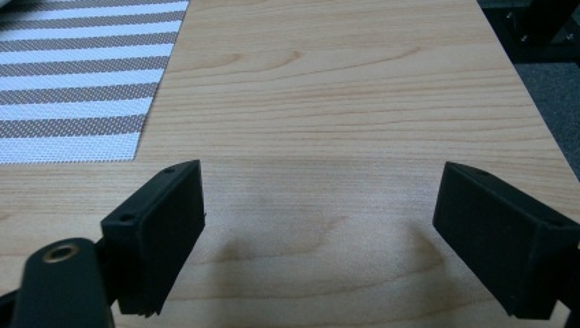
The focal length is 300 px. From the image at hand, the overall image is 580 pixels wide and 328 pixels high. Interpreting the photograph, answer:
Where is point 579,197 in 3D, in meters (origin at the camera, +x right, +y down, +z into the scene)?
(0.110, 0.013, 0.112)

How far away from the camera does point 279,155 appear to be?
0.131 m

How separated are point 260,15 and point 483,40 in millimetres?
131

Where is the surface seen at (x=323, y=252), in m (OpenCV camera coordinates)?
(0.012, 0.032, 0.107)

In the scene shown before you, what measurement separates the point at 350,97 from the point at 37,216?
0.147 m

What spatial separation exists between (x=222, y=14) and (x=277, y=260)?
16.2 cm

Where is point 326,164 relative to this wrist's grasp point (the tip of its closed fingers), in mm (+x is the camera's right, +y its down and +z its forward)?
(7, -6, 15)

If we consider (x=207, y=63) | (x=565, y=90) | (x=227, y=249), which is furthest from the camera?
(x=565, y=90)

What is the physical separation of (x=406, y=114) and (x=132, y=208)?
12.0 centimetres

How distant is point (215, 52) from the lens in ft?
0.564

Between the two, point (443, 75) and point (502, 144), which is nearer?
point (502, 144)

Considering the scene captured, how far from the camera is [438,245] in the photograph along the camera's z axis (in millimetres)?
106

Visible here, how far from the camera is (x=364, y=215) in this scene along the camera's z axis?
11.4 cm

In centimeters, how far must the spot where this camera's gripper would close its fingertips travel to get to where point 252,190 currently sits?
2.7

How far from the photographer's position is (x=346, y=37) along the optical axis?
17.1 cm

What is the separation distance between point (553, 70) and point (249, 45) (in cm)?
121.1

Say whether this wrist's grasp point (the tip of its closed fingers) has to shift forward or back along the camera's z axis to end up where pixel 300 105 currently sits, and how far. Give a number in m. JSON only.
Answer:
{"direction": "forward", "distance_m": 0.033}

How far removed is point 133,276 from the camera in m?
0.063

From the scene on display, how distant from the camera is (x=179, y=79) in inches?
6.34

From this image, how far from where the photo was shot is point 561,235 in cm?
5.7

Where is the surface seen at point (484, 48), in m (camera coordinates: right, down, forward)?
(0.105, -0.062, 0.159)

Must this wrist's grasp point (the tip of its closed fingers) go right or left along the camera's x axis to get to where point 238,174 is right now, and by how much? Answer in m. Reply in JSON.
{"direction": "left", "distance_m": 0.030}

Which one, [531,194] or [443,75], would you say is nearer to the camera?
[531,194]

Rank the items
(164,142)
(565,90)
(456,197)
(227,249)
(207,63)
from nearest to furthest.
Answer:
(456,197)
(227,249)
(164,142)
(207,63)
(565,90)

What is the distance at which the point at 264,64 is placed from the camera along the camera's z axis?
163mm

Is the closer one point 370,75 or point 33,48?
point 370,75

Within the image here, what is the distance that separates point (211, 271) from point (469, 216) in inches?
3.32
